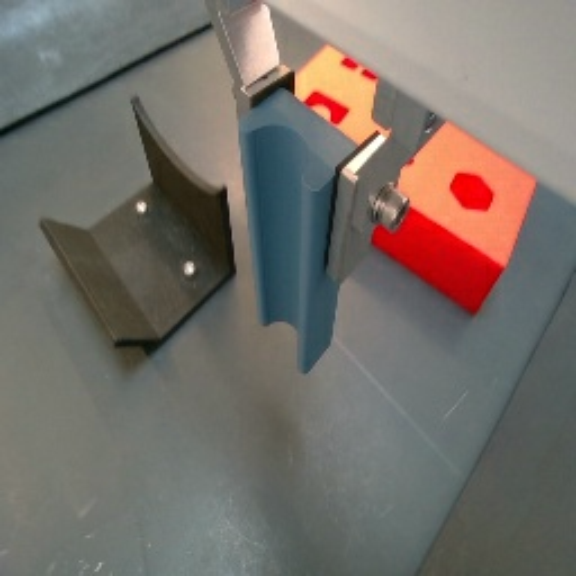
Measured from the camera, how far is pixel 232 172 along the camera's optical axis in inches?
14.33

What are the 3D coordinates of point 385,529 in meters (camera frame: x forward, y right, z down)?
(0.219, 0.065, 0.113)

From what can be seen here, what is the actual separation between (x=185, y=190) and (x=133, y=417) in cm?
13.8

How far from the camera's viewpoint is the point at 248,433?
0.24 m

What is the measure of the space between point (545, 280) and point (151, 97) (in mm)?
438

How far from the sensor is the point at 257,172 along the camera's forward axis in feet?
0.44

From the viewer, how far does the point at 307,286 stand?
135mm

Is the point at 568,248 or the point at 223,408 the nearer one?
the point at 223,408

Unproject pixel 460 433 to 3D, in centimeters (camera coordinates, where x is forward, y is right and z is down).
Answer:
(24.7, 12.6, 7.6)

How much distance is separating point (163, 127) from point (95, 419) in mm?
255

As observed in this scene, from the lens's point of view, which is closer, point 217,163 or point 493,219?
point 493,219

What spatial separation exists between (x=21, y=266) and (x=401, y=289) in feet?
1.09

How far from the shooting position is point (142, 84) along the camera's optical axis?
0.43 m

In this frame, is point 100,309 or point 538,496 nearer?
point 538,496

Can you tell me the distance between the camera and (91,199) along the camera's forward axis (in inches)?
13.57

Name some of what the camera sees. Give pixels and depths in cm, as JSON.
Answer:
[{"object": "dark floor", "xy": [340, 484], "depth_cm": 23.1}]

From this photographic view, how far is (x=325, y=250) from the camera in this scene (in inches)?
5.06

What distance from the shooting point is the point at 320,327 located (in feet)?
0.55
